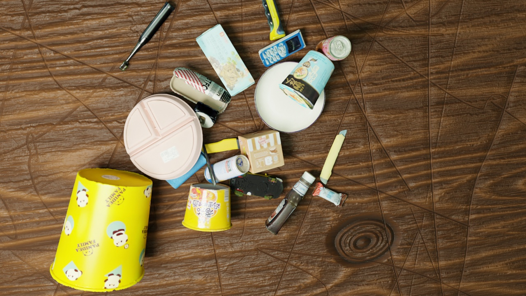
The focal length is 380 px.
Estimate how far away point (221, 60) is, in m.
0.962
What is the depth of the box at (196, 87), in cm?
99.7
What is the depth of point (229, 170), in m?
0.984
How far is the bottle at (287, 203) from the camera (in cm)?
106.8
